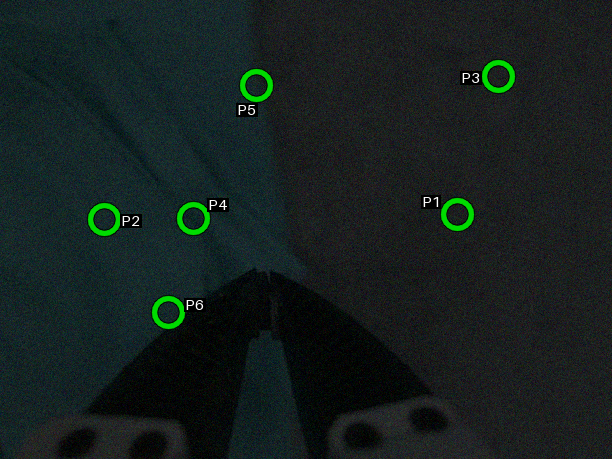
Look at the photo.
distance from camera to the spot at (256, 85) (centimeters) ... 15.0
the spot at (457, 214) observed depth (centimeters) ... 19.0
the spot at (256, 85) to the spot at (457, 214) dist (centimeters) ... 10.2
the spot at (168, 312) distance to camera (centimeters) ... 15.1
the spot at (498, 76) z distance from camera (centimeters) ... 17.4
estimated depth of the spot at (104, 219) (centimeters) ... 14.5
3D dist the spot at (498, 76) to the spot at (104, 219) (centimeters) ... 15.8
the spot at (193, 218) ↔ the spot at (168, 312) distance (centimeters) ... 3.4
